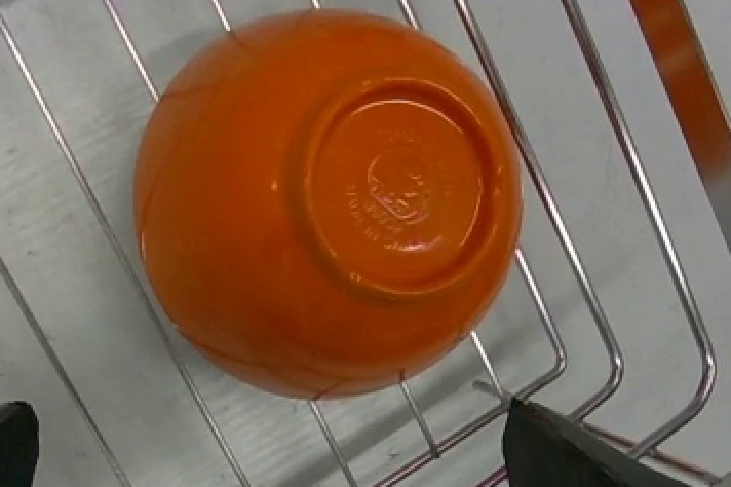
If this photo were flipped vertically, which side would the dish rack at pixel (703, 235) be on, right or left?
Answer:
right
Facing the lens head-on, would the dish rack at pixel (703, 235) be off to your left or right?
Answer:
left
